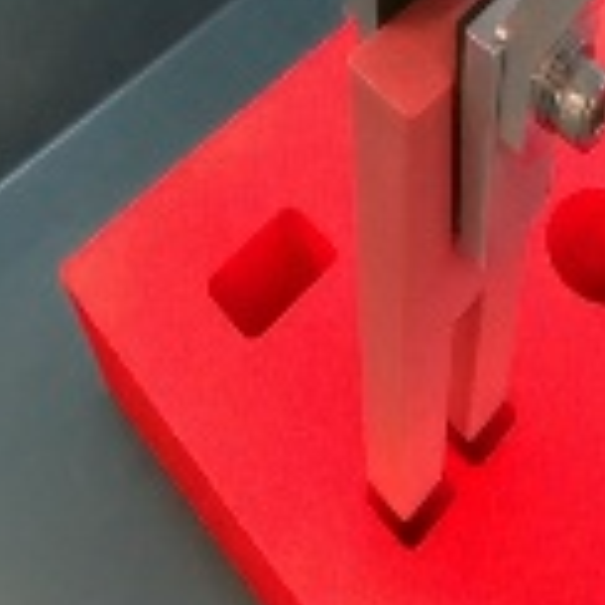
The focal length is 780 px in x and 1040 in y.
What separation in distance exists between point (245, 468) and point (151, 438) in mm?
62

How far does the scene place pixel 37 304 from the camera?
30.8 centimetres

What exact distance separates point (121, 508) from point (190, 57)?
172 mm

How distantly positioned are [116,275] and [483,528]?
0.124 meters

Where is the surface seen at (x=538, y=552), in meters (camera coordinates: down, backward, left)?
(0.047, -0.186, -0.059)

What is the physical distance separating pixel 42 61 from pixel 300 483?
203mm

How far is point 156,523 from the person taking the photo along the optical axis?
0.259 metres

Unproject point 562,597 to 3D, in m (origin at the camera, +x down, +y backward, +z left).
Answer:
(0.054, -0.179, -0.063)

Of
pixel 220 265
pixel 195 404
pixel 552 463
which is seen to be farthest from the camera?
pixel 220 265

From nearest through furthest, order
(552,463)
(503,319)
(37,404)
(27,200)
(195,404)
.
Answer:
(503,319) < (552,463) < (195,404) < (37,404) < (27,200)

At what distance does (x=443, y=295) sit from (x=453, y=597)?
6.5 centimetres

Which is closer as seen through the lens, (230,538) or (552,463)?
(552,463)

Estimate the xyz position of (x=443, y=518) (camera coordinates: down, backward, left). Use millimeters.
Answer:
(41, -193, -36)

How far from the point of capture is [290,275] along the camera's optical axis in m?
0.262

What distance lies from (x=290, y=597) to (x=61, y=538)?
9.8cm

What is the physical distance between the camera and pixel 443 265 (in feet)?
0.478

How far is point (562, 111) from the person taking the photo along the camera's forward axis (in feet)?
0.361

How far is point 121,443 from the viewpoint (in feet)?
0.901

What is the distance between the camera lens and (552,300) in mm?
221

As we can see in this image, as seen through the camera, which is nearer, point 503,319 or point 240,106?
point 503,319

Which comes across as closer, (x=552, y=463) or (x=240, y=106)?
(x=552, y=463)

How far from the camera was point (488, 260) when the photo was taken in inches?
5.59

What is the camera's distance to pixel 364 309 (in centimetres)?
15.7
